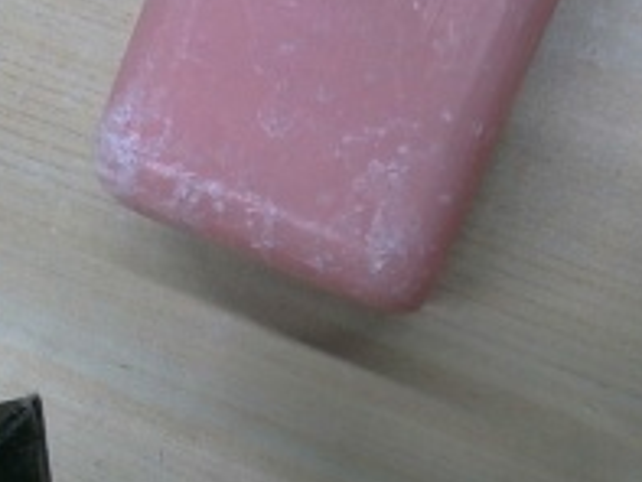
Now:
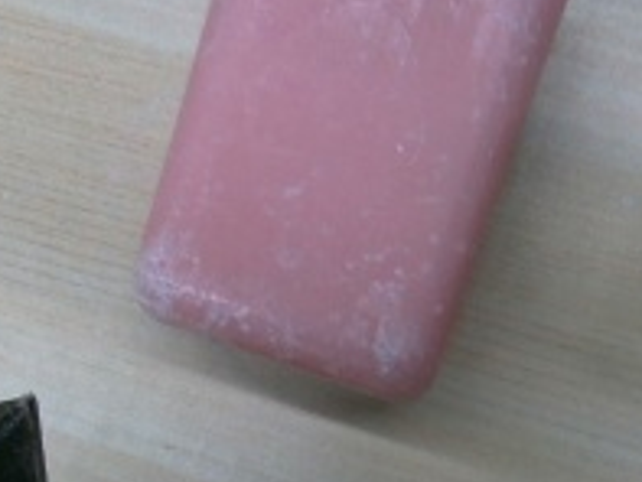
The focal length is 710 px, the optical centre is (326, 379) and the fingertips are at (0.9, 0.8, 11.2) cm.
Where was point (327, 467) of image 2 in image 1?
[300, 399]
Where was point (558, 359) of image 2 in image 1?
[568, 294]
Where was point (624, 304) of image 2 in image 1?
out of view
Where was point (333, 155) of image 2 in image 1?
[338, 7]
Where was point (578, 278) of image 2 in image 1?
[597, 204]
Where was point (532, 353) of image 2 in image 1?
[539, 284]
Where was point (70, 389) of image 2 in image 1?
[15, 293]
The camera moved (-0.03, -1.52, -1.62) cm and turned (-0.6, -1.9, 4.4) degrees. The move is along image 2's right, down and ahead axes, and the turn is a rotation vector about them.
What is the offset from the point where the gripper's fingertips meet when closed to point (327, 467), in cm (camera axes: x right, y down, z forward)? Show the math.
Same point in image 1: (300, 399)
Lens distortion: small
Corrected for the turn = (300, 399) rotated by (0.6, 1.9, -4.4) degrees = (325, 393)
Shift in y = 393 - 467 = -74 px
Pixels from centre = 393 - 379 = 14 px
Depth = (focal length * move down - pixels from centre * move ahead) / shift = (710 * (-1.52) - 14 * (-1.62)) / (-74) = (-1079.2 - (-22.68)) / (-74) = -1056.52 / (-74) = 14.3 cm
Right of the camera = (x - centre x) * depth / focal length = (327 - 326) * 14.3 / 710 = 0.0 cm
Down from the camera = (y - centre y) * depth / focal length = (467 - 379) * 14.3 / 710 = 1.8 cm
From the fingertips = (right, down, depth) - fingertips = (0.0, 1.8, 14.3) - (0.9, 0.8, 11.2) = (-0.9, 1.0, 3.1) cm
Between the fingers? no
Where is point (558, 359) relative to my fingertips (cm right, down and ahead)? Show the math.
Same point in image 1: (568, 294)
Lens distortion: small
Corrected for the turn = (568, 294) rotated by (0.6, 1.9, -4.4) degrees = (587, 266)
Shift in y = 266 - 359 = -93 px
Pixels from centre = 266 - 379 = -113 px
Depth = (focal length * move down - pixels from centre * move ahead) / shift = (710 * (-1.52) - (-113) * (-1.62)) / (-93) = (-1079.2 - 183.06) / (-93) = -1262.26 / (-93) = 13.6 cm
Right of the camera = (x - centre x) * depth / focal length = (558 - 326) * 13.6 / 710 = 4.4 cm
Down from the camera = (y - centre y) * depth / focal length = (359 - 379) * 13.6 / 710 = -0.4 cm
From the fingertips = (right, down, depth) - fingertips = (4.4, -0.4, 13.6) - (0.9, 0.8, 11.2) = (3.5, -1.2, 2.4) cm
Between the fingers? no
